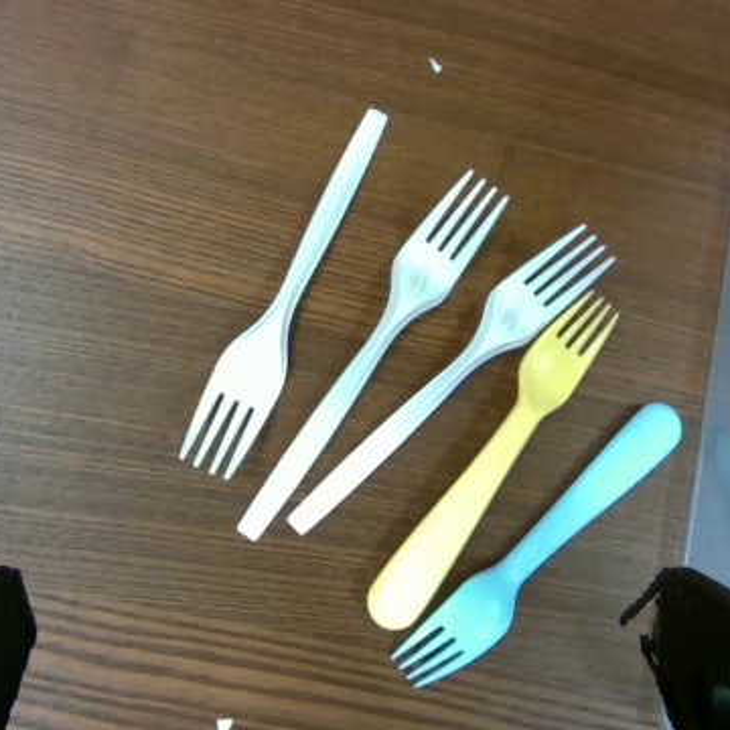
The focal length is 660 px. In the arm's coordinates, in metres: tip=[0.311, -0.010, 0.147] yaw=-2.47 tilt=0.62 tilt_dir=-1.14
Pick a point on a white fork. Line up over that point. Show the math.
White fork: at (432, 260)
Going straight down, the gripper lands at: (270, 515)
Gap right in the picture ≈ 0.065 m
Gap up in the picture ≈ 0.104 m
Picture right, in the arm's axes = (cos(yaw), sin(yaw)) = (cos(-2.47), sin(-2.47)) = (-0.783, -0.622)
Picture up, in the arm's axes = (-sin(yaw), cos(yaw)) = (0.622, -0.783)
Move = gap right × picture right + gap up × picture up = 0.065 × (-0.783, -0.622) + 0.104 × (0.622, -0.783) = (0.014, -0.122) m
New position = tip + move = (0.311, -0.010) + (0.014, -0.122) = (0.325, -0.132) m
Distance to move = √(0.014² + (-0.122)²) = 0.123 m
Lined up before the move (within 0.02 m)? 0.123 ≥ 0.02, so no
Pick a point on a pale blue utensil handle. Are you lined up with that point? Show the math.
Pale blue utensil handle: at (643, 443)
Going straight down, the gripper lands at: (270, 515)
Gap right in the picture ≈ 0.155 m
Gap up in the picture ≈ 0.030 m
Picture right, in the arm's axes = (cos(yaw), sin(yaw)) = (cos(-2.47), sin(-2.47)) = (-0.783, -0.622)
Picture up, in the arm's axes = (-sin(yaw), cos(yaw)) = (0.622, -0.783)
Move = gap right × picture right + gap up × picture up = 0.155 × (-0.783, -0.622) + 0.030 × (0.622, -0.783) = (-0.103, -0.120) m
New position = tip + move = (0.311, -0.010) + (-0.103, -0.120) = (0.208, -0.130) m
Distance to move = √((-0.103)² + (-0.120)²) = 0.158 m
Lined up (within 0.02 m)? 0.158 ≥ 0.02, so no
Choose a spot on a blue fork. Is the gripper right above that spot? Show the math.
Blue fork: at (469, 621)
Going straight down, the gripper lands at: (270, 515)
Gap right in the picture ≈ 0.075 m
Gap up in the picture ≈ -0.039 m
Picture right, in the arm's axes = (cos(yaw), sin(yaw)) = (cos(-2.47), sin(-2.47)) = (-0.783, -0.622)
Picture up, in the arm's axes = (-sin(yaw), cos(yaw)) = (0.622, -0.783)
Move = gap right × picture right + gap up × picture up = 0.075 × (-0.783, -0.622) + (-0.039) × (0.622, -0.783) = (-0.083, -0.016) m
New position = tip + move = (0.311, -0.010) + (-0.083, -0.016) = (0.228, -0.026) m
Distance to move = √((-0.083)² + (-0.016)²) = 0.085 m
Lined up (within 0.02 m)? 0.085 ≥ 0.02, so no
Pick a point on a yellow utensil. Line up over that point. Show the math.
Yellow utensil: at (568, 345)
Going straight down, the gripper lands at: (270, 515)
Gap right in the picture ≈ 0.125 m
Gap up in the picture ≈ 0.071 m
Picture right, in the arm's axes = (cos(yaw), sin(yaw)) = (cos(-2.47), sin(-2.47)) = (-0.783, -0.622)
Picture up, in the arm's axes = (-sin(yaw), cos(yaw)) = (0.622, -0.783)
Move = gap right × picture right + gap up × picture up = 0.125 × (-0.783, -0.622) + 0.071 × (0.622, -0.783) = (-0.054, -0.133) m
New position = tip + move = (0.311, -0.010) + (-0.054, -0.133) = (0.257, -0.143) m
Distance to move = √((-0.054)² + (-0.133)²) = 0.144 m
Lined up before the move (within 0.02 m)? 0.144 ≥ 0.02, so no
